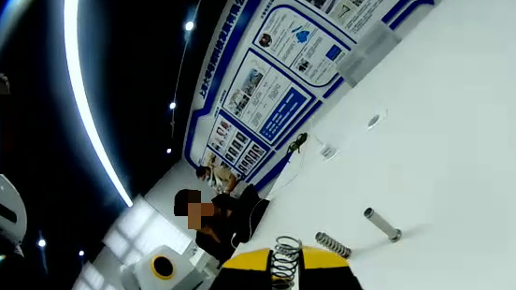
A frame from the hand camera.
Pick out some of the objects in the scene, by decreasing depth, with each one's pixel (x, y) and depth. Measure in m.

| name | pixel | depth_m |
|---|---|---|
| blue white wall poster | [229, 146] | 3.634 |
| blue white wall poster | [261, 96] | 2.668 |
| blue white wall poster | [293, 39] | 1.978 |
| metal cylinder | [394, 234] | 0.184 |

